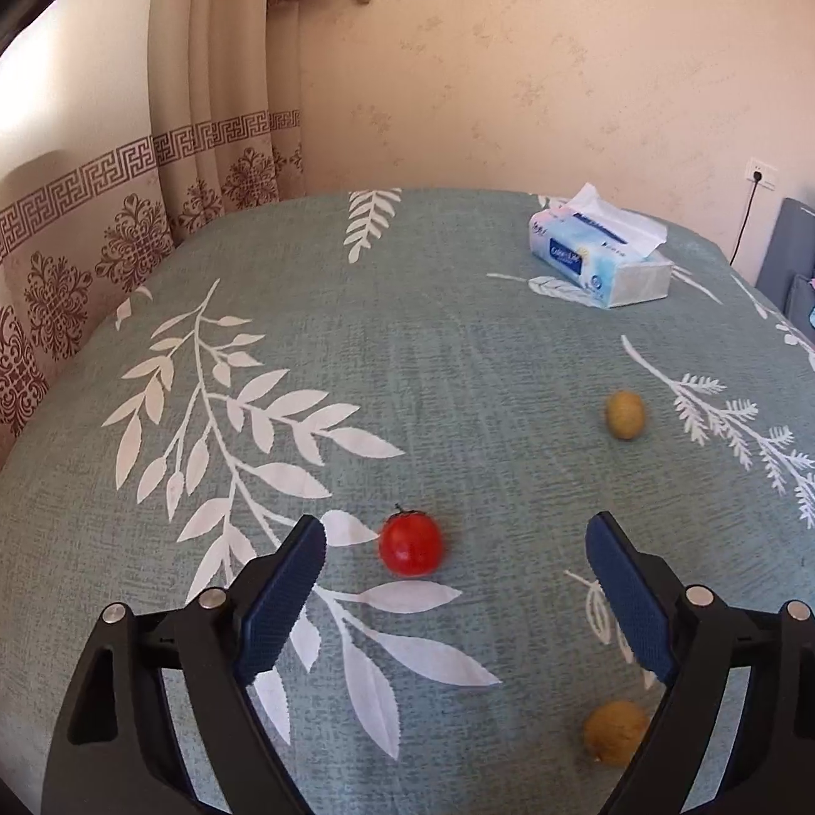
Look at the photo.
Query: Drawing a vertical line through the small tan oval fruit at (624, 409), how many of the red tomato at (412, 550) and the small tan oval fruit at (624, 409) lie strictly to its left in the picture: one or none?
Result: One.
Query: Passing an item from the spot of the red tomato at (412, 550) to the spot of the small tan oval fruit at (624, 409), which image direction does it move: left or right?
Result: Right.
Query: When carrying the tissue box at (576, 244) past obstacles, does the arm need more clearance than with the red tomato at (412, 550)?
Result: Yes.
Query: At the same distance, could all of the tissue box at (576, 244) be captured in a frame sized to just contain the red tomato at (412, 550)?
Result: No.
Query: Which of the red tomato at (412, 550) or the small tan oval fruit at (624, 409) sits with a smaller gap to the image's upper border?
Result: The small tan oval fruit.
